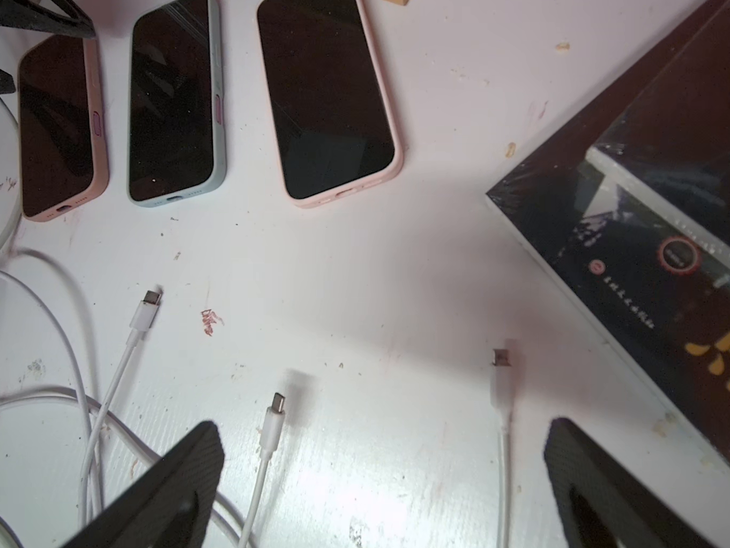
Input: What does the arm have to do, in the gripper's frame, to bring its fingertips to the pink-cased phone at (390, 171), in centimeters?
Output: To get to the pink-cased phone at (390, 171): 0.5 cm to the right, 2.8 cm up and 13.5 cm forward.
